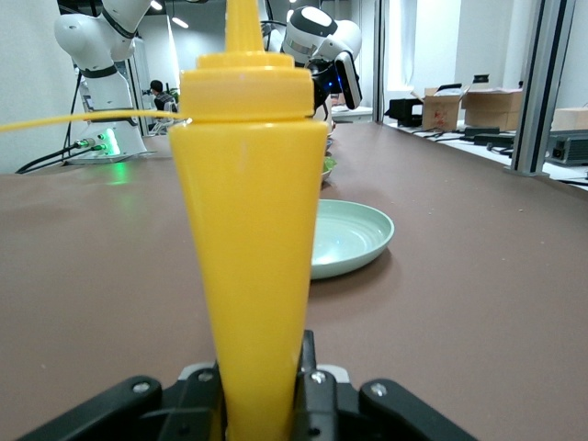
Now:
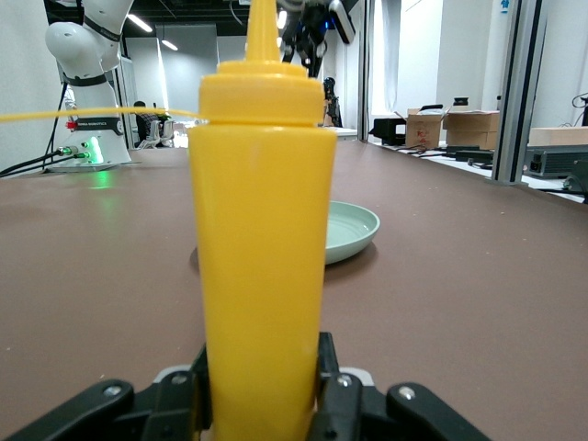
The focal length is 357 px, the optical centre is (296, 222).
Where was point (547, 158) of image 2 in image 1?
[570, 145]
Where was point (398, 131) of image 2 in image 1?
[414, 112]
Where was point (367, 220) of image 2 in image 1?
[382, 224]
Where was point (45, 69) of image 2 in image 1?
[59, 58]
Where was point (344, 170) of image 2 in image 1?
[358, 159]
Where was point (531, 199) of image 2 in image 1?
[552, 193]
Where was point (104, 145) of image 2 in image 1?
[119, 136]
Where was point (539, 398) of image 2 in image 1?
[550, 428]
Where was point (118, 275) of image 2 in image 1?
[140, 284]
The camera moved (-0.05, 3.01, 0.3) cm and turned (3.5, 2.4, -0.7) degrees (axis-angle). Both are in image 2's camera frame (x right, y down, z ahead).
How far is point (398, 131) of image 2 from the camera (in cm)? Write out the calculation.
In image 1: (414, 112)
Lens distortion: small
Without the rotation = (414, 112) rotated by (-3.5, -2.4, 0.7) degrees = (397, 138)
Disparity in y = 138 - 131 = 7 px, too small to triangulate
Depth ≈ 173.0 cm
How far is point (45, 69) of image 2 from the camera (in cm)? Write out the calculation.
In image 1: (59, 58)
Lens distortion: small
Without the rotation = (59, 58) rotated by (-3.5, -2.4, 0.7) degrees = (45, 77)
Disparity in y = 77 - 69 = 8 px, too small to triangulate
Depth ≈ 142.3 cm
